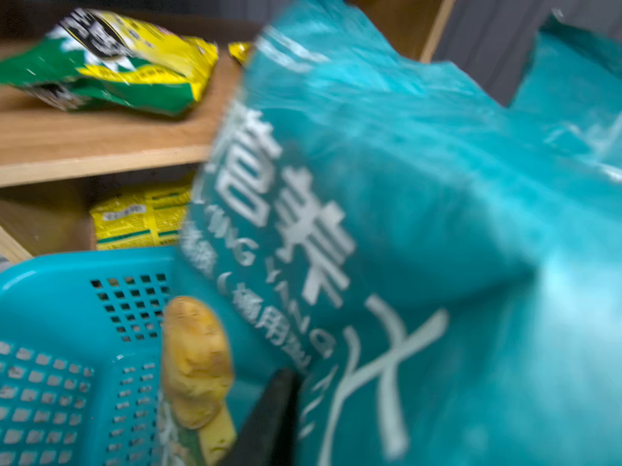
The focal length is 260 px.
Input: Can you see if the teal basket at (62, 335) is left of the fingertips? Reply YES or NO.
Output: YES
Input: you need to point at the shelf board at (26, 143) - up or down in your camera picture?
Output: up
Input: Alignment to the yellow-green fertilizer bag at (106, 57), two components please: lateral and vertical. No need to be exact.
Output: left: 142mm and up: 106mm
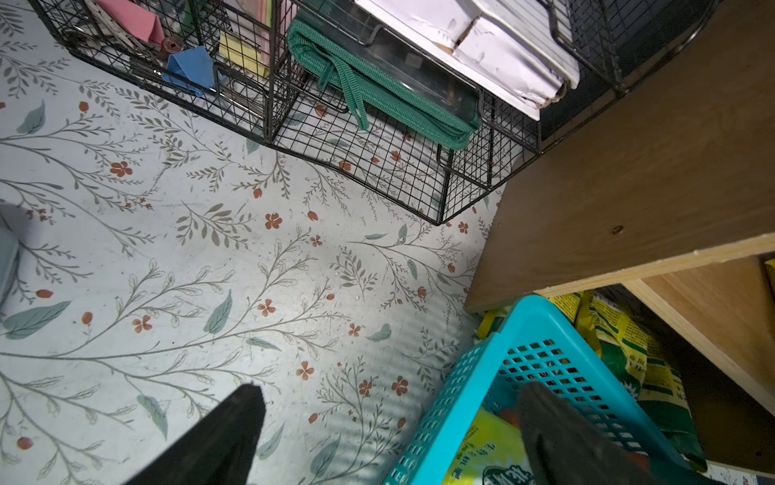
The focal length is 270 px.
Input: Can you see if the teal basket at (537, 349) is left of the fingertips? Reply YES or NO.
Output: NO
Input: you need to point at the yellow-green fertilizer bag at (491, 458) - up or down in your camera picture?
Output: down
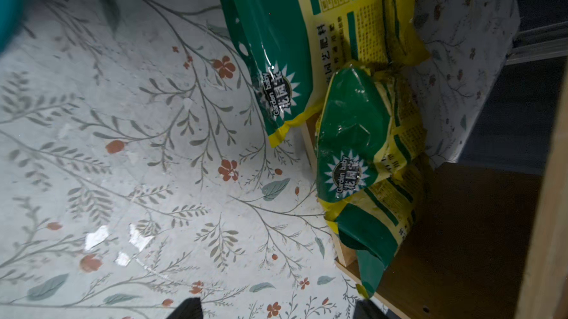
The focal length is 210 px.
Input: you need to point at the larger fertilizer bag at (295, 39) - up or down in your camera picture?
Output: up
